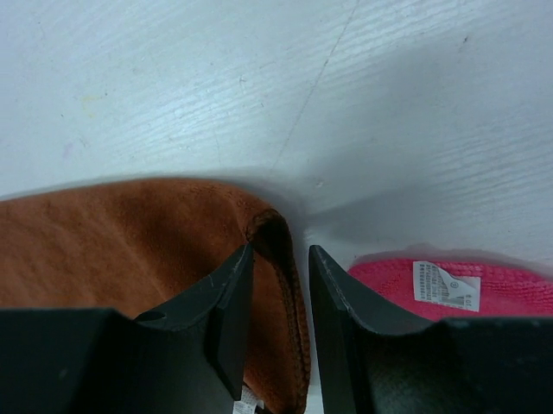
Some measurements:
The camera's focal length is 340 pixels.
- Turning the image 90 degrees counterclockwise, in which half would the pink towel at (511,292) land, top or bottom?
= top
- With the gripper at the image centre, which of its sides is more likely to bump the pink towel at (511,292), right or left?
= right
